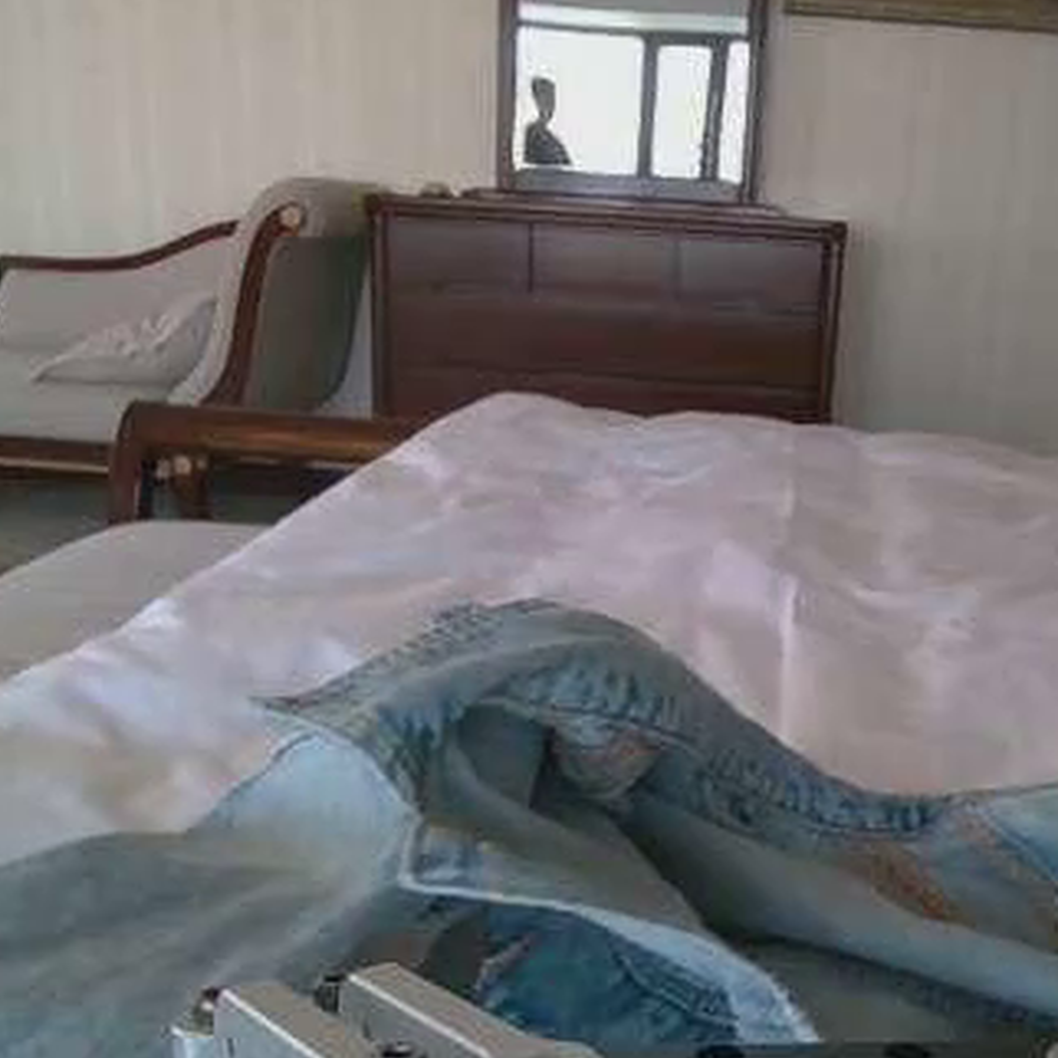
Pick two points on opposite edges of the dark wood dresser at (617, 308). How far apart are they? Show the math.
Real span ≈ 113.7 cm
Endpoints: (372, 308), (836, 308)
Span in the image = 836 - 372 = 464 px
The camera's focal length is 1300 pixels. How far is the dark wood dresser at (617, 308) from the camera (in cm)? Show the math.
Depth = focal length * real span / span in the image = 1300 * 113.7 / 464 = 318.6 cm
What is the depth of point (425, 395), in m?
3.243
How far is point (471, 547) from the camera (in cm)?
107.0
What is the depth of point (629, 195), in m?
3.487
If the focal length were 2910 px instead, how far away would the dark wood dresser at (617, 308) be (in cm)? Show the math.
Depth = focal length * real span / span in the image = 2910 * 113.7 / 464 = 713.1 cm
